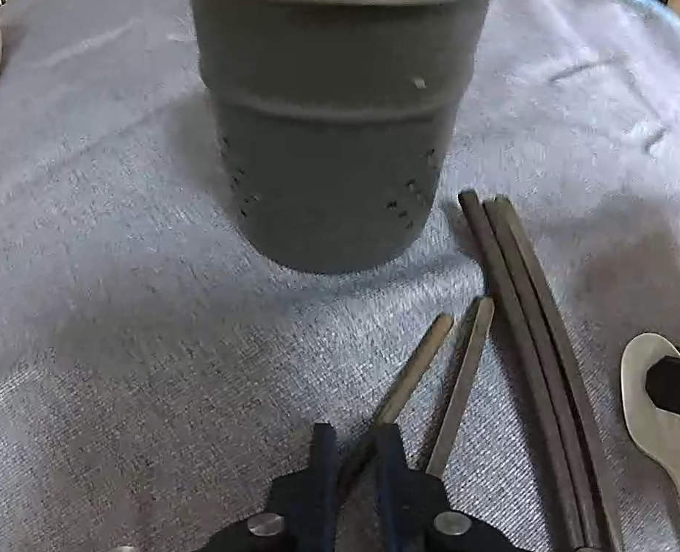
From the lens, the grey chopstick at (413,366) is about 14.2 centimeters away.
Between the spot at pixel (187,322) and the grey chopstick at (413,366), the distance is 7.9 centimeters.
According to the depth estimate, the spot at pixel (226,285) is 15.9 centimeters from the camera.
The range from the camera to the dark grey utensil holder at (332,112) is 9.8 centimeters.
